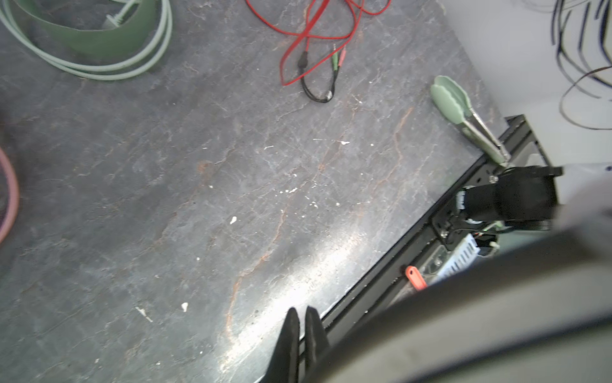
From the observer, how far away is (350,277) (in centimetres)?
34.6

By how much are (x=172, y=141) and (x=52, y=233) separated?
16.4 centimetres

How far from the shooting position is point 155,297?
26.8cm

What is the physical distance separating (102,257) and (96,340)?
8.8cm

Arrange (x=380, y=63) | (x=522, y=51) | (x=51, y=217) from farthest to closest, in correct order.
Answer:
(x=522, y=51), (x=380, y=63), (x=51, y=217)

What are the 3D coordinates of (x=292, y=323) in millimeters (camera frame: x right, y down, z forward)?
(-4, 46, 82)

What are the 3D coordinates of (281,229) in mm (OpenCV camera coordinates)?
(-34, 50, 324)

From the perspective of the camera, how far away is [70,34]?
0.245 m

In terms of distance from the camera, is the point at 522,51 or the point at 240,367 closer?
the point at 240,367

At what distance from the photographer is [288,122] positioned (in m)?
0.352

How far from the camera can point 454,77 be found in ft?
1.585

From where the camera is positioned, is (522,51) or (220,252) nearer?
(220,252)

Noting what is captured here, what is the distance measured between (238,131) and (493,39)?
0.626 meters

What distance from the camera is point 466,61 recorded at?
1.649ft

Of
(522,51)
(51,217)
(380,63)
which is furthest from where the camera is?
(522,51)

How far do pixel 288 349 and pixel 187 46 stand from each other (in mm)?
397

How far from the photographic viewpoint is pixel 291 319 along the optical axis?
0.085m

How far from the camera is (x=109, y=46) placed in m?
0.265

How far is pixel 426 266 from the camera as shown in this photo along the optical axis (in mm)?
387

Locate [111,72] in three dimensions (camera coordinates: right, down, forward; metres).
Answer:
(-0.257, -0.152, 0.285)

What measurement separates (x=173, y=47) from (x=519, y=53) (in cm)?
70.4

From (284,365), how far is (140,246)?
0.289m

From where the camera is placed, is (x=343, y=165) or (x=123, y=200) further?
(x=343, y=165)
